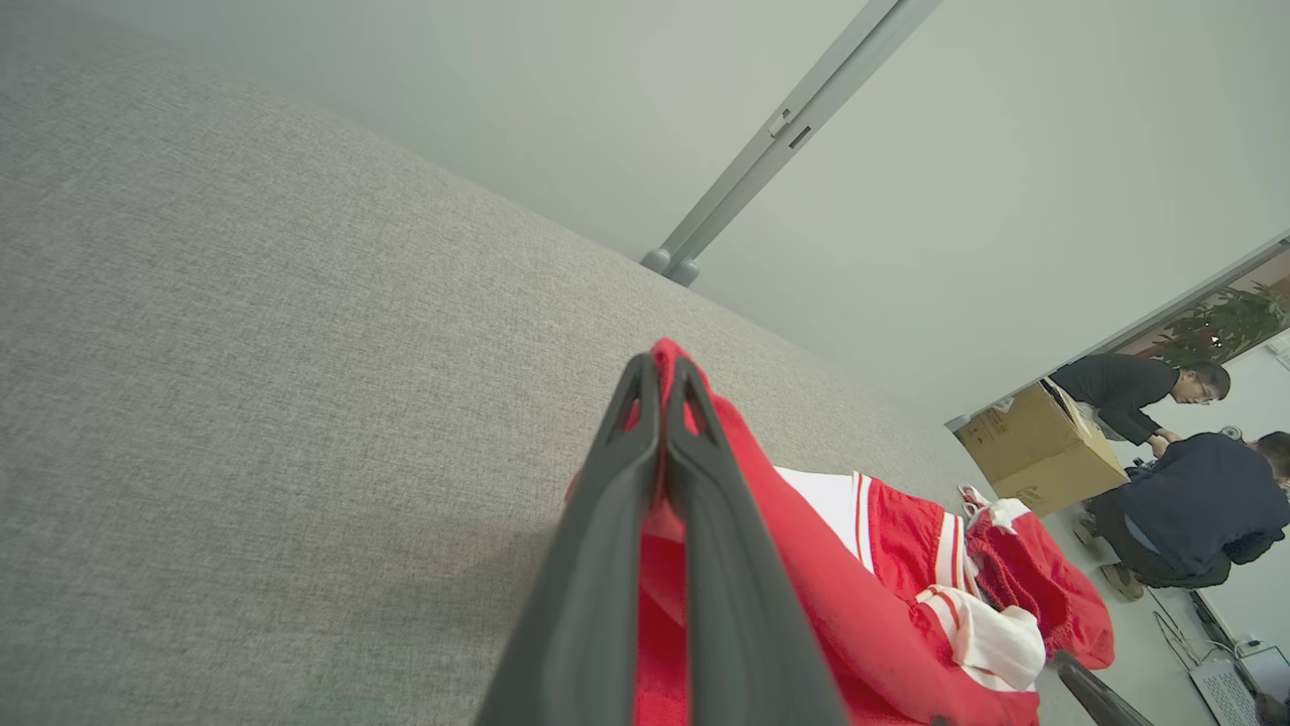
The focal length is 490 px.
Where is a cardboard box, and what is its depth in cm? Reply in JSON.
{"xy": [1041, 452], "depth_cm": 102.7}
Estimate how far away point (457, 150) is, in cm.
57.5
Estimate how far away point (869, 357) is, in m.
0.955
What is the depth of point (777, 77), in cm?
56.1
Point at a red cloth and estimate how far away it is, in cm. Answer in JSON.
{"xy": [1028, 576], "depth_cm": 40.7}
